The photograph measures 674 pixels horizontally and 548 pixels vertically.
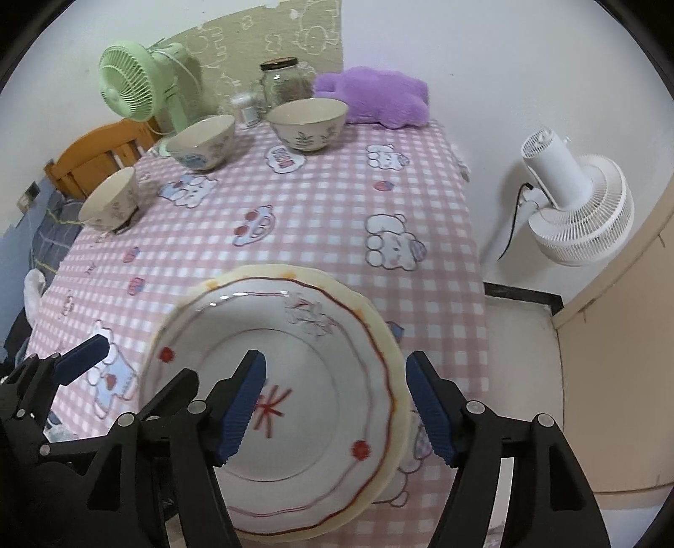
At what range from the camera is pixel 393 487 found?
0.149 m

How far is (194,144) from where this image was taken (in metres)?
0.362

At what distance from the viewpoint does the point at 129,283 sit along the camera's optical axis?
26.1cm

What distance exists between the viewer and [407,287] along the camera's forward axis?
23.7 cm

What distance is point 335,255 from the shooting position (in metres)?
0.261

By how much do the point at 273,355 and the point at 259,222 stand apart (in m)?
0.175

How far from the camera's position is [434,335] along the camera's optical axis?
211 mm

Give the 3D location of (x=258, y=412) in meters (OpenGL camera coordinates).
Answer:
(-0.053, -0.086, -0.162)

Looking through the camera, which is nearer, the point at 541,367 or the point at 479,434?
the point at 479,434

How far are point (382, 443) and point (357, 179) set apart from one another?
0.307 m

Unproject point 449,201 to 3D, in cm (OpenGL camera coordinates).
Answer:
(14.8, 11.3, -29.9)

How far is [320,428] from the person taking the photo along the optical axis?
0.504 ft

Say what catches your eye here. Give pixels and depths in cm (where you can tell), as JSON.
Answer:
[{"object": "white fan", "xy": [577, 202]}, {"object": "yellow scalloped plate", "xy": [396, 380], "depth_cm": 14.4}]

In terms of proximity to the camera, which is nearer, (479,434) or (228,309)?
(479,434)

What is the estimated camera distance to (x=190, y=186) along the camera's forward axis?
35.4cm

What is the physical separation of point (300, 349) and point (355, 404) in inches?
2.24

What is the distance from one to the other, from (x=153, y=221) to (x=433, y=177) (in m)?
0.422

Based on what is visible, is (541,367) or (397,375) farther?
(541,367)
